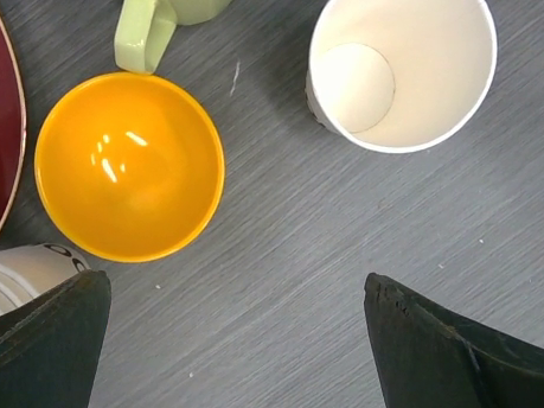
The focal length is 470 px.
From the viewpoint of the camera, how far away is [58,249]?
0.998 feet

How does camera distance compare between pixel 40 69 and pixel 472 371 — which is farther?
pixel 40 69

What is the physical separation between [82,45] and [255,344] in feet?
0.810

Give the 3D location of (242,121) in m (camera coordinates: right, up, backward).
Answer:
(-0.021, 0.058, -0.329)

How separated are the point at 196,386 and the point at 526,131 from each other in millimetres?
307

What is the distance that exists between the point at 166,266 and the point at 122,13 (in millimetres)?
178

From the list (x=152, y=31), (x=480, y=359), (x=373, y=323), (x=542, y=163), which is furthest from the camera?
(x=542, y=163)

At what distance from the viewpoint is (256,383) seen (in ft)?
1.150

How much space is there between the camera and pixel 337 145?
1.101 ft

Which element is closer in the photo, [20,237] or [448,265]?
[20,237]

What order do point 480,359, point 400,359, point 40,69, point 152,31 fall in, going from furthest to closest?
point 40,69
point 152,31
point 400,359
point 480,359

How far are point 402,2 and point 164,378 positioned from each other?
297mm

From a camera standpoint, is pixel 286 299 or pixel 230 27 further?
pixel 286 299

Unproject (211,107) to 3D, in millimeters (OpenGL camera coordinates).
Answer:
(-42, 67, -327)

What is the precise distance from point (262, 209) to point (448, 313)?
23.5 centimetres

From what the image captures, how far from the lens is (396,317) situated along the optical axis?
12.0cm

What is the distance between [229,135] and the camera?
12.97 inches

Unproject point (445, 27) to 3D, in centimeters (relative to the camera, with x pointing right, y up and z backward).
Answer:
(8.8, 9.0, -24.6)

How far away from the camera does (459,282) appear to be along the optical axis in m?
0.353

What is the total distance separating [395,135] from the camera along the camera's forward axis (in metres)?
0.265

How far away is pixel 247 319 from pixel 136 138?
0.153 meters

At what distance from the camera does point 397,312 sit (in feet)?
0.390

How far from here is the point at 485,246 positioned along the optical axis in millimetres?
351
